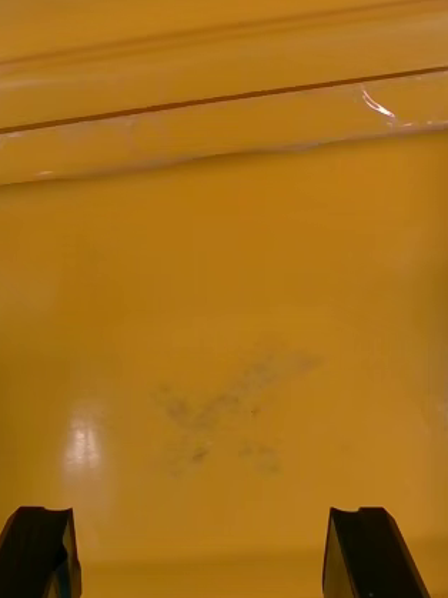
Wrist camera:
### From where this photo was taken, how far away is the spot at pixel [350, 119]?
15.8 centimetres

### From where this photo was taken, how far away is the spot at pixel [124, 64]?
15.3 centimetres

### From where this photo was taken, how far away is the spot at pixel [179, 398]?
27.6 centimetres

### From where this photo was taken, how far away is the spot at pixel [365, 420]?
28.1 centimetres

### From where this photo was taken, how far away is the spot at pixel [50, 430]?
28.5 centimetres

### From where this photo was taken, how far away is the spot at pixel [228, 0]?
20.1 centimetres

